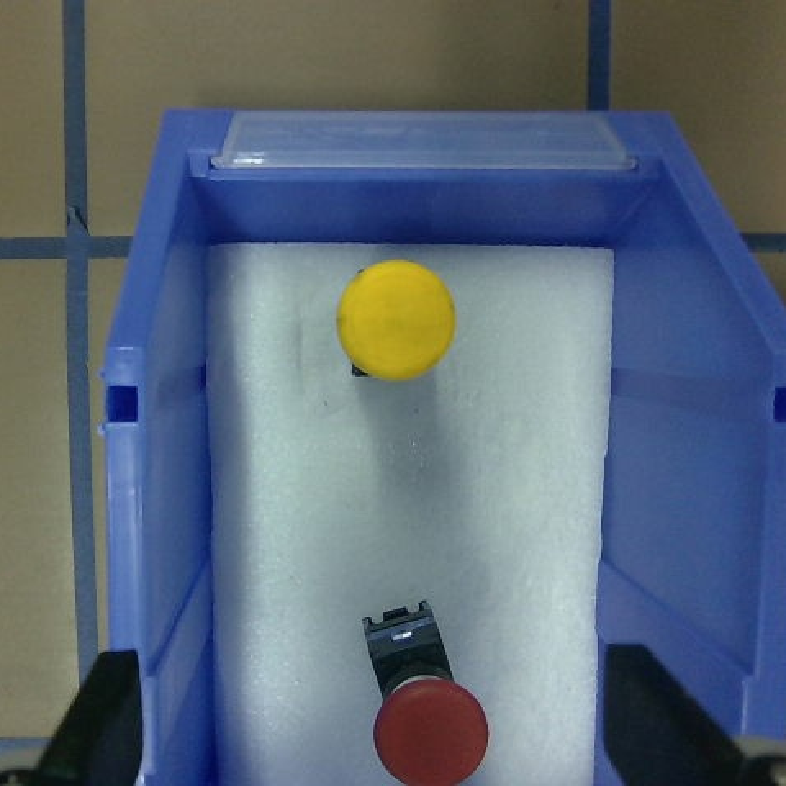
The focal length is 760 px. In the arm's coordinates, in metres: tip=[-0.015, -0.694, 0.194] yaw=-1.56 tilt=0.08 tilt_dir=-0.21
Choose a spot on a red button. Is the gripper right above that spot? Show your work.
Red button: pixel (431, 727)
Spot straight below the gripper: (333, 519)
Error right in the image ≈ 0.029 m
Error up in the image ≈ -0.057 m
Image right, in the arm's axes = (cos(yaw), sin(yaw)) = (cos(-1.56), sin(-1.56)) = (0.011, -1.000)
Image up, in the arm's axes = (-sin(yaw), cos(yaw)) = (1.000, 0.011)
Move = error right · image right + error up · image up = 0.029 · (0.011, -1.000) + (-0.057) · (1.000, 0.011) = (-0.057, -0.030) m
New position = tip + move = (-0.015, -0.694) + (-0.057, -0.030) = (-0.072, -0.724) m
Distance to move = √((-0.057)² + (-0.030)²) = 0.064 m
Lined up (within 0.02 m)? 0.064 ≥ 0.02, so no
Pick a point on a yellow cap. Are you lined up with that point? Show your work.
Yellow cap: pixel (395, 320)
Spot straight below the gripper: (333, 519)
Error right in the image ≈ 0.018 m
Error up in the image ≈ 0.078 m
Image right, in the arm's axes = (cos(yaw), sin(yaw)) = (cos(-1.56), sin(-1.56)) = (0.011, -1.000)
Image up, in the arm's axes = (-sin(yaw), cos(yaw)) = (1.000, 0.011)
Move = error right · image right + error up · image up = 0.018 · (0.011, -1.000) + 0.078 · (1.000, 0.011) = (0.078, -0.017) m
New position = tip + move = (-0.015, -0.694) + (0.078, -0.017) = (0.063, -0.711) m
Distance to move = √(0.078² + (-0.017)²) = 0.080 m
Lined up (within 0.02 m)? 0.080 ≥ 0.02, so no
